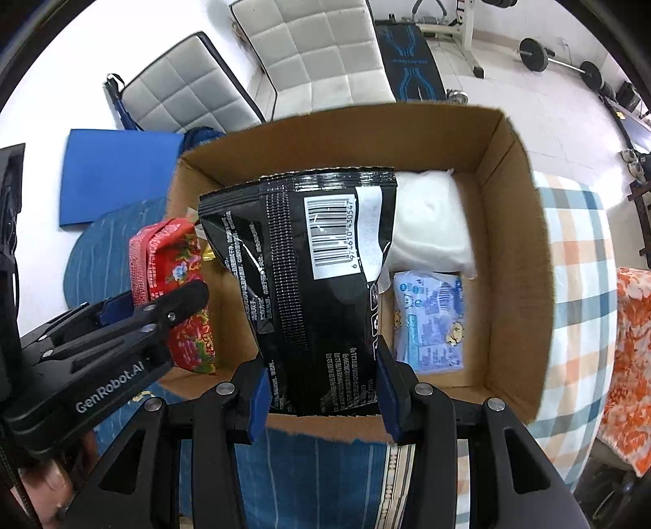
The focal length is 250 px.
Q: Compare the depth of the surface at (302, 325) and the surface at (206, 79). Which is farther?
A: surface at (206, 79)
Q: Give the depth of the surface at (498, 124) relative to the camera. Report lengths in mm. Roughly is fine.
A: 151
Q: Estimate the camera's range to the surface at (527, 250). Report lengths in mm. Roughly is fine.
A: 150
